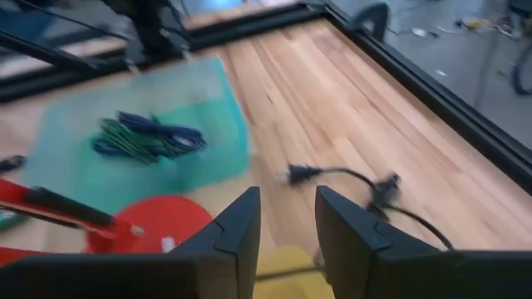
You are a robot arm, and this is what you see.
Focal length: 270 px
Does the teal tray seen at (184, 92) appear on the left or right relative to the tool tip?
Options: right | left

left

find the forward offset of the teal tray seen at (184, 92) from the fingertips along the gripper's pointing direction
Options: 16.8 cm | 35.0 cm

35.0 cm

